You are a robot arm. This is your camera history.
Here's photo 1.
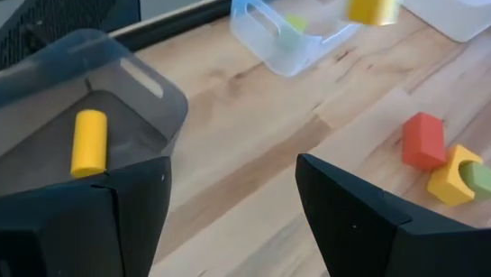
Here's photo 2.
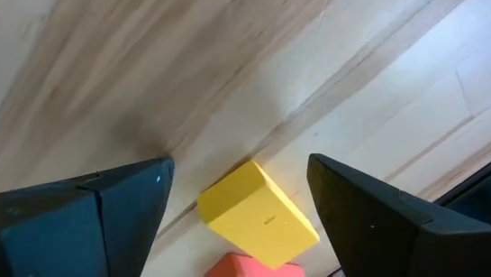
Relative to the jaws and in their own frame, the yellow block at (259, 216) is 0.4 in right, 0.7 in down and 0.2 in back.
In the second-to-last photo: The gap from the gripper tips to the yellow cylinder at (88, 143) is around 8.0 in.
